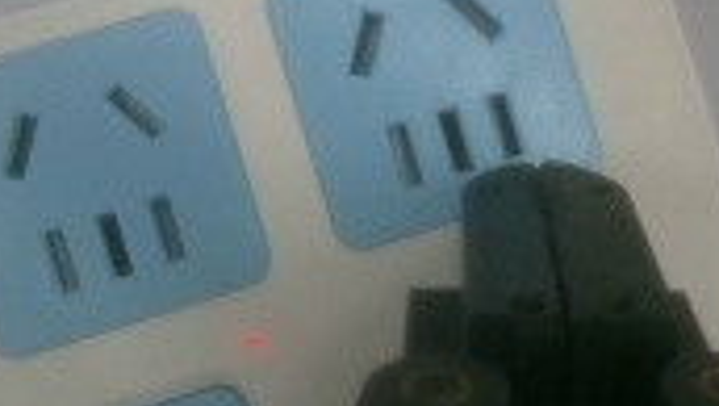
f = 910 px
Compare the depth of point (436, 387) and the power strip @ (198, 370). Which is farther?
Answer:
The power strip @ (198, 370).
